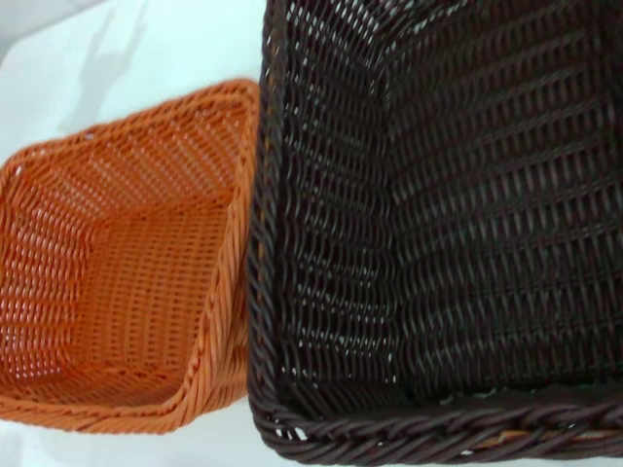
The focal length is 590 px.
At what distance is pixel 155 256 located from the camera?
465 millimetres

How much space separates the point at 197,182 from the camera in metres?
0.439

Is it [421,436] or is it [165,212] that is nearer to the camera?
[421,436]

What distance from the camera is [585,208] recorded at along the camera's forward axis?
0.280 metres

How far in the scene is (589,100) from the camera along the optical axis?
0.296m

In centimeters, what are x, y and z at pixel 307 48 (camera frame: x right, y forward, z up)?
(-0.6, 33.6, 10.6)

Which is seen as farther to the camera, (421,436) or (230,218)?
(230,218)

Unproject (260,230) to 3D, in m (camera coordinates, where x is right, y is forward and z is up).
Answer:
(-0.027, 0.279, 0.002)

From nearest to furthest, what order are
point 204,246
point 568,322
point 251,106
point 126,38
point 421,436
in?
point 421,436 → point 568,322 → point 251,106 → point 204,246 → point 126,38

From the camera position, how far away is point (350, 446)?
21.7 centimetres

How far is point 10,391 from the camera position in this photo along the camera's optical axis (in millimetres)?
397

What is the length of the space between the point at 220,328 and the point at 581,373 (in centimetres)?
16.3

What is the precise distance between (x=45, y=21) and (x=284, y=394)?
0.725 metres

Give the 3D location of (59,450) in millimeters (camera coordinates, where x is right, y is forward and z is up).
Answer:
(-200, 462, -168)

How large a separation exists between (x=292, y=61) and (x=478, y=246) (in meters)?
0.140

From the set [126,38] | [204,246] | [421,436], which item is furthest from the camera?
[126,38]

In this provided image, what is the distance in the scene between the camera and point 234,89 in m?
0.345

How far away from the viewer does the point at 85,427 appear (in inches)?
12.53

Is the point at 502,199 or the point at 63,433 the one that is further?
the point at 63,433

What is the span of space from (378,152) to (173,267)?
18.7 centimetres

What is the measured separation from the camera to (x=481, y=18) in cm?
34.9

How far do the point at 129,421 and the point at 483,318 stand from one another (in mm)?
183

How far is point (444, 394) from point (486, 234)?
0.083 metres
